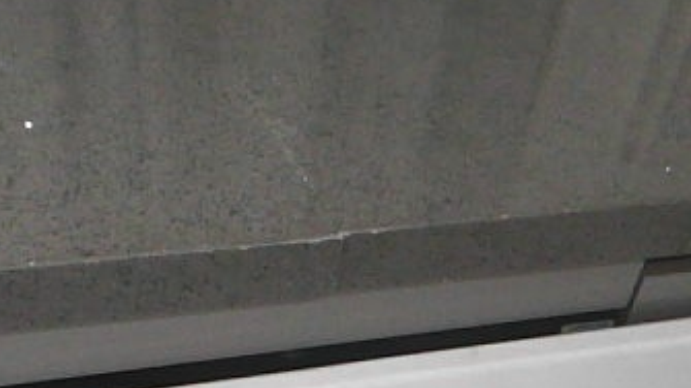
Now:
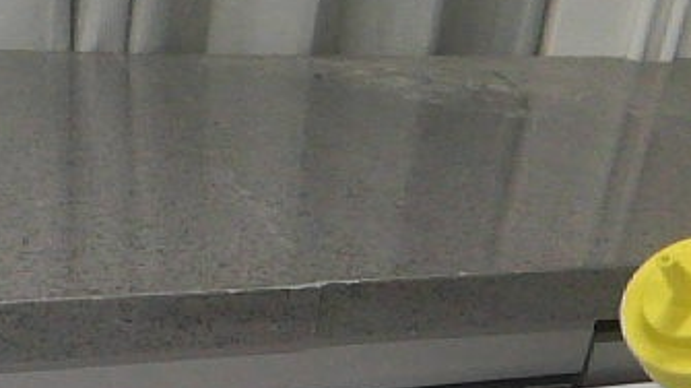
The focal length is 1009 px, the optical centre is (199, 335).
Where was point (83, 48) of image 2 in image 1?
out of view
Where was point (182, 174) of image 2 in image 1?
[189, 78]
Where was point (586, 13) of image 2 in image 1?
out of view
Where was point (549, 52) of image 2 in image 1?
out of view
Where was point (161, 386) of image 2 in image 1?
[166, 344]
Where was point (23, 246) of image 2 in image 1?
[9, 188]
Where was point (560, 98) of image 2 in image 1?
out of view
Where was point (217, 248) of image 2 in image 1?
[228, 186]
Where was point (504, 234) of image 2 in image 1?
[551, 156]
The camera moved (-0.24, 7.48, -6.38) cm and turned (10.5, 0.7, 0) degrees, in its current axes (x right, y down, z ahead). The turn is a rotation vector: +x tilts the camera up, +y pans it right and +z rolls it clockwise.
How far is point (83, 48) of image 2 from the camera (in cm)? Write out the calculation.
In image 1: out of view, so can't triangulate
Estimated depth ~ 111.2 cm
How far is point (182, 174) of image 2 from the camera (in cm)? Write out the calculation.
In image 1: (189, 78)
Lens distortion: small
Without the rotation = (189, 78) rotated by (-10.5, -0.7, 0) degrees = (177, 268)
Disparity in y = 268 - 174 = 94 px
Pixels from centre = 268 - 335 = -67 px
Depth = (focal length * move down - pixels from centre * move ahead) / disparity = (1009 * 7.48 - (-67) * (-6.38)) / 94 = (7547.32 - 427.46) / 94 = 7119.86 / 94 = 75.7 cm
